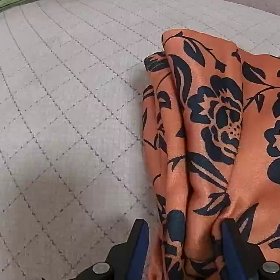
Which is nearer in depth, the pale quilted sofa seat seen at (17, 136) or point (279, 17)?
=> the pale quilted sofa seat seen at (17, 136)
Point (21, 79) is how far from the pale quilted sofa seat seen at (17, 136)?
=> 8.6 centimeters
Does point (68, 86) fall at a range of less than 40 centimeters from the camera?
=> yes
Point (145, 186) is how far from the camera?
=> 16.6 centimeters
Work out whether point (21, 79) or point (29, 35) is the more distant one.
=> point (29, 35)
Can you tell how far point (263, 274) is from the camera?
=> 6.2 centimeters
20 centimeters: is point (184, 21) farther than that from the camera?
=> yes
